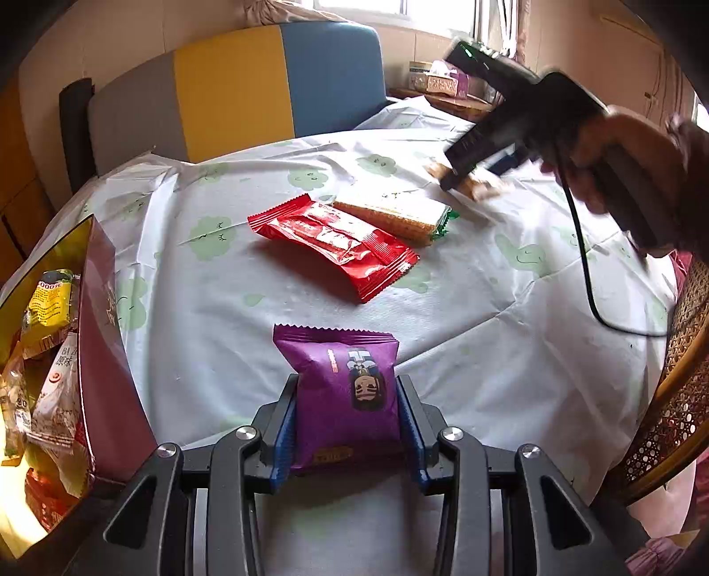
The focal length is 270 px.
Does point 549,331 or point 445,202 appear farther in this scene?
point 445,202

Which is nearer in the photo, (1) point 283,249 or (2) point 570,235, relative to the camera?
(1) point 283,249

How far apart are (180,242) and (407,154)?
314 millimetres

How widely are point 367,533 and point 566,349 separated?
156mm

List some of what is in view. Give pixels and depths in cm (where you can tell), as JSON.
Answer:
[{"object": "snack box", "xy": [99, 319]}, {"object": "purple packet", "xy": [343, 395], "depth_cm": 9.3}]

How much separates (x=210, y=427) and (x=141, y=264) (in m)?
0.168

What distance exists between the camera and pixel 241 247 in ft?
0.635

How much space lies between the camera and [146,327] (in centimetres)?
14.8

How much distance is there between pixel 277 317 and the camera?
0.151 meters

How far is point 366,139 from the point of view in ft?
1.219

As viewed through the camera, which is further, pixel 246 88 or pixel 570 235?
pixel 246 88

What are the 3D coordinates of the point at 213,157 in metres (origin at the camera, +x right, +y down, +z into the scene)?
(-0.449, -0.508, 0.731)

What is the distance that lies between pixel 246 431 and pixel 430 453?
0.184ft

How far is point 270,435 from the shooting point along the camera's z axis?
0.243 ft

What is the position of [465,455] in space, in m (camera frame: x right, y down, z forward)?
(0.034, 0.042, 0.064)

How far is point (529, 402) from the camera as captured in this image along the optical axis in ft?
0.374

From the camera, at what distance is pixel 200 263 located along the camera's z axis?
18.3cm

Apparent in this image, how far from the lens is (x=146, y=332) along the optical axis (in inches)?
5.72
